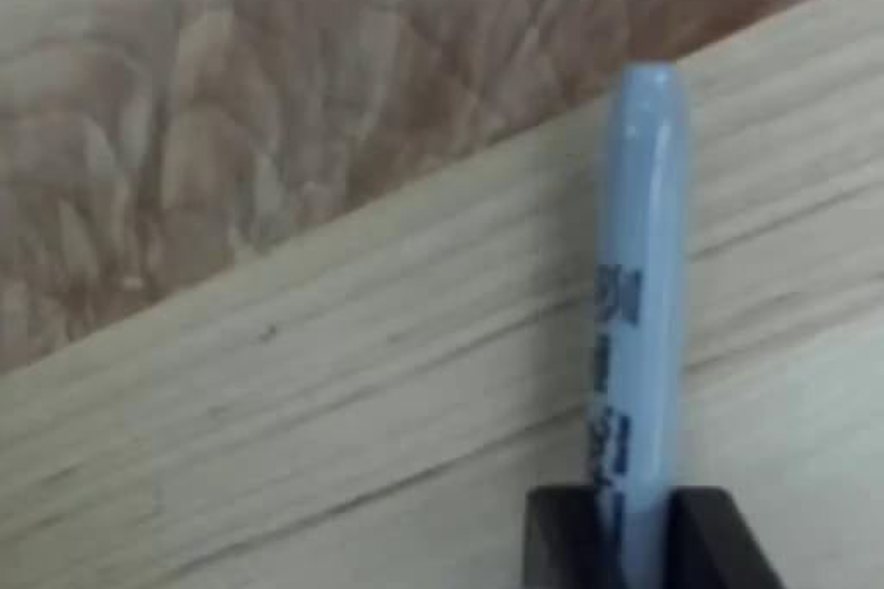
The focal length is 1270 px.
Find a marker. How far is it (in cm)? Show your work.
Pixel: (650, 126)
Edges: (590, 351), (682, 355)
Size in pixels = sqrt((682 - 590)**2 + (355 - 351)**2) = 92 px
True size ~ 1.2 cm
Distance = focal length * true size / size in pixels = 1270 * 1.2 / 92 = 16.6 cm
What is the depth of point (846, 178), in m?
0.17
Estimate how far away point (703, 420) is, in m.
0.18
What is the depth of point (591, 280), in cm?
17.6
